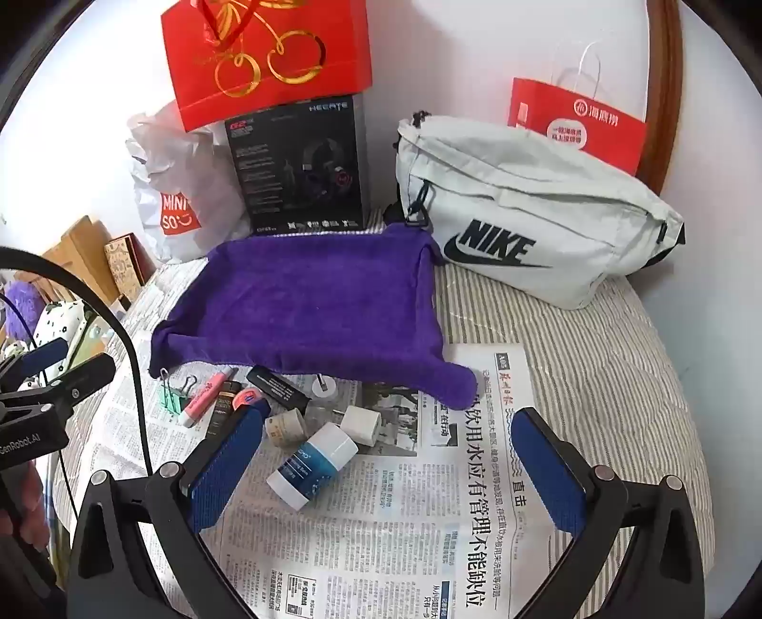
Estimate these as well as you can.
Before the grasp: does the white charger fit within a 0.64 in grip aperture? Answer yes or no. no
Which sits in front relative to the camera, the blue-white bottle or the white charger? Closer: the blue-white bottle
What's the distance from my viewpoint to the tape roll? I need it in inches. The camera is 9.0 in from the tape roll.
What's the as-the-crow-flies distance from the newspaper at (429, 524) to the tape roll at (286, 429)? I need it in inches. roughly 5.6 in
